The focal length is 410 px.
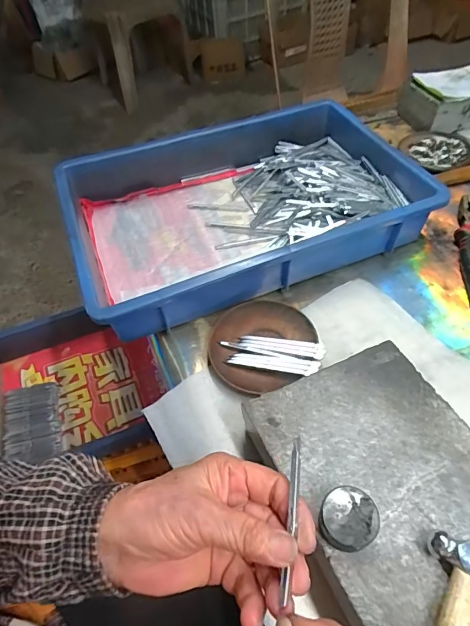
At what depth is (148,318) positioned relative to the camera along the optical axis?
0.43 metres

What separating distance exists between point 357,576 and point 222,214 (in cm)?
45.8

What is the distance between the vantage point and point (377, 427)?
1.080 feet

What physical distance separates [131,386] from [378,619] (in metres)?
0.57

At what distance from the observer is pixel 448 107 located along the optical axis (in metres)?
0.66

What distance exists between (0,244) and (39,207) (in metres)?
0.22

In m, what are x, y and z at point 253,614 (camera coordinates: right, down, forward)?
(0.010, 0.161, 0.217)

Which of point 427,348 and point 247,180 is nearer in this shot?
point 427,348

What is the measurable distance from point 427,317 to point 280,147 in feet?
1.15

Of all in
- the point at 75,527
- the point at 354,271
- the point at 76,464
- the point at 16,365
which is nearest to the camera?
the point at 75,527

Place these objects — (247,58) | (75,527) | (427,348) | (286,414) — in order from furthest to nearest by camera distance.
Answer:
(247,58) > (427,348) > (286,414) > (75,527)

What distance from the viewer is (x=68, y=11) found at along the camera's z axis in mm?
2067

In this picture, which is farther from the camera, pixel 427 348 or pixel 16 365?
pixel 16 365

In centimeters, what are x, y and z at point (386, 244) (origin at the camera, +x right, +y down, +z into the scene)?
(18.9, -8.6, 50.7)

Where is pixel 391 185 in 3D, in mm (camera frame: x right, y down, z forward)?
(209, -170, 541)

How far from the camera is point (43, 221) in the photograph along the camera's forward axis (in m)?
1.44

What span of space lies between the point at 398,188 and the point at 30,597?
1.833 feet

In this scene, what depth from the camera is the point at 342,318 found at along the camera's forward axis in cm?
46.4

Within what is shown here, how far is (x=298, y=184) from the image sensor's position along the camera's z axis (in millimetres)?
574

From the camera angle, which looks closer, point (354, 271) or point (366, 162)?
point (354, 271)

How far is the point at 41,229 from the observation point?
55.58 inches

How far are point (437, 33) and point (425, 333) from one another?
7.082 ft

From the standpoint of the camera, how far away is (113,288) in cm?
50.2
